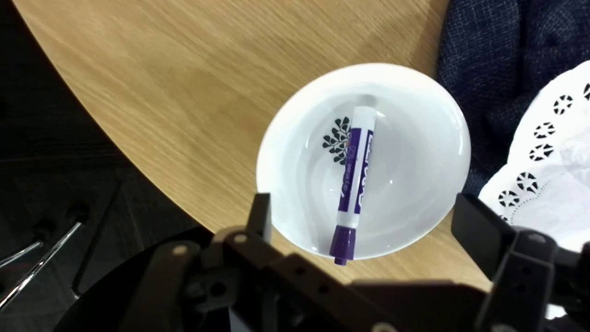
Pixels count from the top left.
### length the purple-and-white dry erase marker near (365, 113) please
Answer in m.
0.114m

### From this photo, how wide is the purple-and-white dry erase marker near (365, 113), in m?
0.015m

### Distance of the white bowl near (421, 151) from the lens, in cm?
25.9cm

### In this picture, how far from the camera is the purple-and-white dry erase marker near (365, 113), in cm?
24.2cm

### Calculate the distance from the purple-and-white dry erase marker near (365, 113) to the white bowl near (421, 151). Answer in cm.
5.6cm

